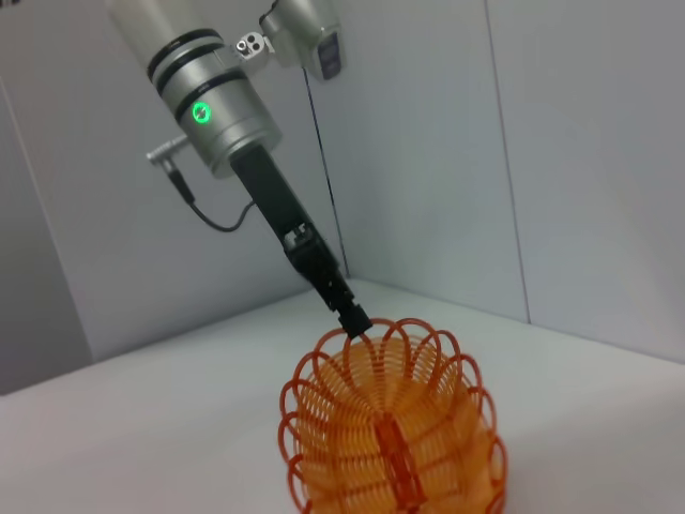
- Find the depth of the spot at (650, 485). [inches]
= 15.9
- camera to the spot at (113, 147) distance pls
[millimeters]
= 852
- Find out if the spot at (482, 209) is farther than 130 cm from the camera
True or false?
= False
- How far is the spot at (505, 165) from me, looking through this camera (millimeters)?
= 648
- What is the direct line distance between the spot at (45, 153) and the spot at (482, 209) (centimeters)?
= 54.0
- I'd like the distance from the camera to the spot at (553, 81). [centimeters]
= 56.5
